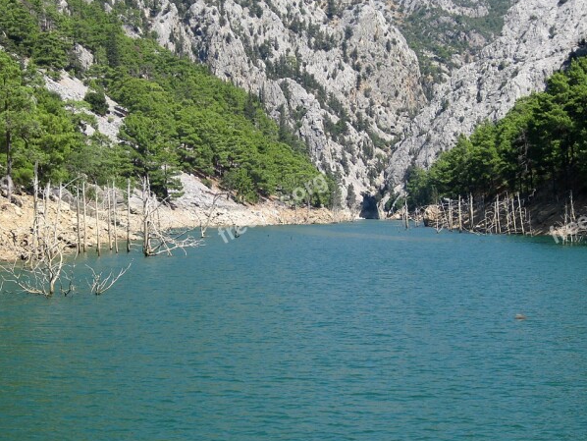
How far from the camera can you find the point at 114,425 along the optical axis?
21.7 meters

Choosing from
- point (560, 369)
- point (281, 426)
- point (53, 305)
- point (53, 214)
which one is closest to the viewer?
point (281, 426)

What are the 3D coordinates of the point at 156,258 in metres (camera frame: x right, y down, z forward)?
(-13.23, 3.71, 71.11)

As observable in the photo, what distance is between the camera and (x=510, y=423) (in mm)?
21815

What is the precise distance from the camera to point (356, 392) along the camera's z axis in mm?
25041

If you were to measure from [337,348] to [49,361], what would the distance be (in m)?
11.9

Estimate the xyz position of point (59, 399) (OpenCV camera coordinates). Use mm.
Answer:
(-7740, 5909, 24236)

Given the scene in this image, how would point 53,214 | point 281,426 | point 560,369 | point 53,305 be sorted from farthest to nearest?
point 53,214 > point 53,305 > point 560,369 > point 281,426

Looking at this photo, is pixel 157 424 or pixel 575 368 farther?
pixel 575 368

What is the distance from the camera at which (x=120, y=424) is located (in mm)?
21799

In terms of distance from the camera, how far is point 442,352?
102 feet

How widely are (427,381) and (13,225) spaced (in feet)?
160

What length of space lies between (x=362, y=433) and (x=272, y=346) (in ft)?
38.4

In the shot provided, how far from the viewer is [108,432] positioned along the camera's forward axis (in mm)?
21142

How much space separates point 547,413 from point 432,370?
567 centimetres

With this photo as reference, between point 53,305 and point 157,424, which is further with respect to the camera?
point 53,305

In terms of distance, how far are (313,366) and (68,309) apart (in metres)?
17.9

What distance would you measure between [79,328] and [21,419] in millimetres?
13458

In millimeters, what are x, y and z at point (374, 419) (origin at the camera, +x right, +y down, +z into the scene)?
(2458, 6048, 22191)

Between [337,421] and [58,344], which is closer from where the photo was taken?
[337,421]

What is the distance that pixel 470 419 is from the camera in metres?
22.2

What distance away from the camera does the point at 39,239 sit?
5709 cm

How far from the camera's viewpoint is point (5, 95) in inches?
2560
